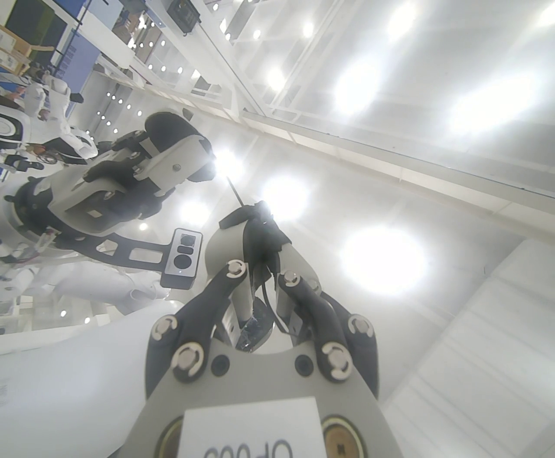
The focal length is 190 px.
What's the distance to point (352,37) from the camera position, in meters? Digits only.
3.07
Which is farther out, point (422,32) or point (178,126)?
point (422,32)
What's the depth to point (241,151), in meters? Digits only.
4.07
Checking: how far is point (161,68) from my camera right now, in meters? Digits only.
5.37
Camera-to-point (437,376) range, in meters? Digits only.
1.55
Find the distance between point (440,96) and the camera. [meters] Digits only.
2.27
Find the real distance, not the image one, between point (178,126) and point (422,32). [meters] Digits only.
4.05
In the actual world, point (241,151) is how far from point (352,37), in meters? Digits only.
2.56
